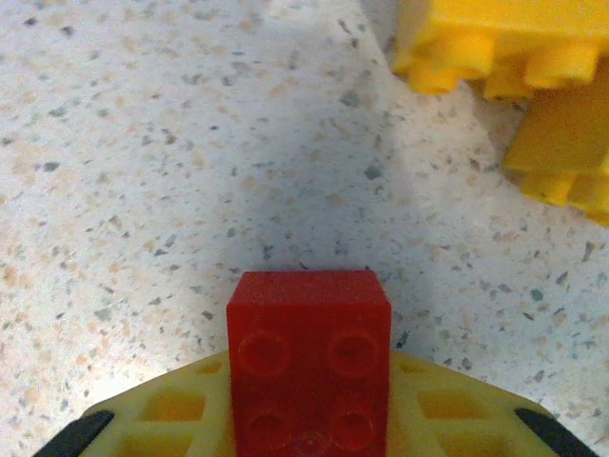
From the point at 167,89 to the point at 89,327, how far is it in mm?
65

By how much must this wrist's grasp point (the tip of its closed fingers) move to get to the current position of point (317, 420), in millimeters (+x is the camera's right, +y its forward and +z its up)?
(1, -22, -2)

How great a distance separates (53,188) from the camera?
9.1 cm

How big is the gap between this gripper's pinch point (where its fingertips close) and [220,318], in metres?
0.027

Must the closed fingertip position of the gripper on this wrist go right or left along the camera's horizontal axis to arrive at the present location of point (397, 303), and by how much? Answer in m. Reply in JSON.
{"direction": "right", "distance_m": 0.022}

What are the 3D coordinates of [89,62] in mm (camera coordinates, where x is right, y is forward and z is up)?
(-50, 85, 39)

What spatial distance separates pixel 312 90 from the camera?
8.5 centimetres

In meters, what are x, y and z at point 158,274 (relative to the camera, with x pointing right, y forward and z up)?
(-0.037, 0.094, -0.011)

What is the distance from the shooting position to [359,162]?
8.7cm

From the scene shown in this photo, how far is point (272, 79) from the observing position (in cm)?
8.4

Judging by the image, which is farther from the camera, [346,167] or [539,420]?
[346,167]

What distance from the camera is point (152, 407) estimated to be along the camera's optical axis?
0.065 meters

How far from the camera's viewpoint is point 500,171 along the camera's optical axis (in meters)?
0.086

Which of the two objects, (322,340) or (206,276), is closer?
(322,340)

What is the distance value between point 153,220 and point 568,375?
113 millimetres

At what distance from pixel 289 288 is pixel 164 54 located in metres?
0.060

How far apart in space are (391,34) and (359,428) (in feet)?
0.271

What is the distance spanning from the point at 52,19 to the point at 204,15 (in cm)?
3.5

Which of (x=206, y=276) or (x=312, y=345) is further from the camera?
(x=206, y=276)

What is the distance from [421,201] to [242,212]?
43 millimetres

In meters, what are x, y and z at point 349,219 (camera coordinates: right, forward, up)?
(0.011, 0.090, 0.003)

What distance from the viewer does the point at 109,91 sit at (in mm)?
86

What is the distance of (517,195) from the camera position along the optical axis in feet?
0.286

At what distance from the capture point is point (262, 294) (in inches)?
2.92
